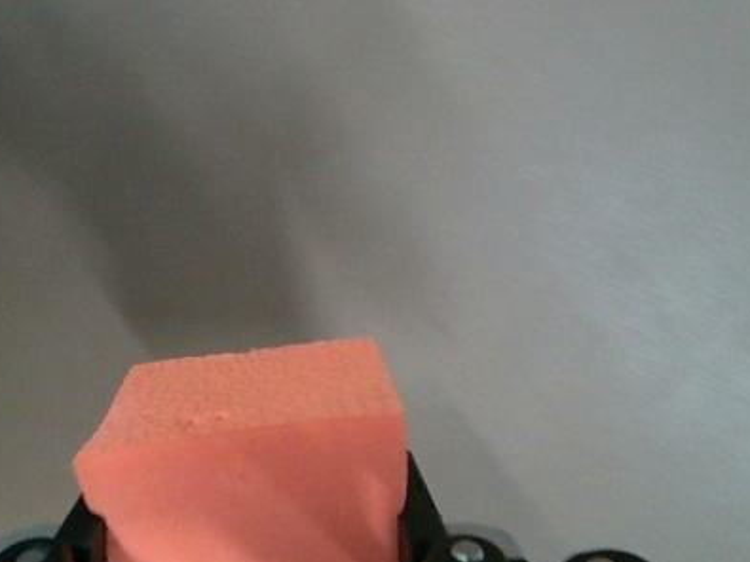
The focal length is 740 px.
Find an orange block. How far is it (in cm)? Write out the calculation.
Position in the image: (243, 475)
Endpoints: (88, 503), (401, 503)
Size in the image = 401 - 88 = 313 px
Physical size ≈ 5.5 cm
Distance from the camera = focal length × physical size / size in the image = 740 × 5.5 / 313 = 13.0 cm
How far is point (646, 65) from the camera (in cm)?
23.7
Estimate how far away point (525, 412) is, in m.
0.259
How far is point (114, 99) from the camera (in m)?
0.268
